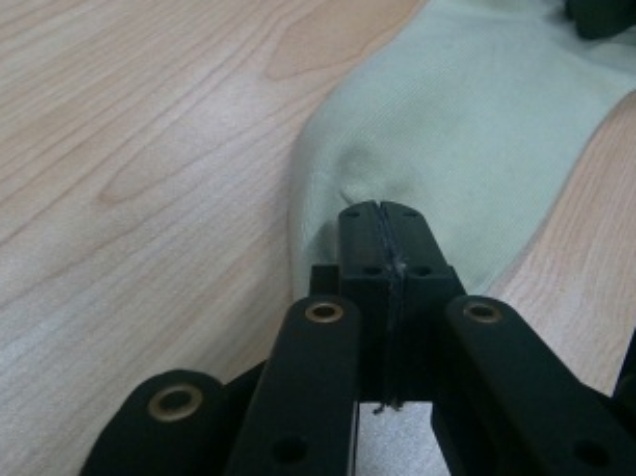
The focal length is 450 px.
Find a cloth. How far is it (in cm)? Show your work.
Location: (449, 131)
Edge pixels: (354, 73), (542, 220)
Size in pixels = sqrt((542 - 354)^2 + (220 - 73)^2) = 239 px
Actual size ≈ 7.0 cm
Distance from the camera = focal length * actual size / size in pixels = 450 * 7.0 / 239 = 13.2 cm
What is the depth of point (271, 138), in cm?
12.5
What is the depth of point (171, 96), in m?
0.123
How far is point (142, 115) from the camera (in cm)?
11.8
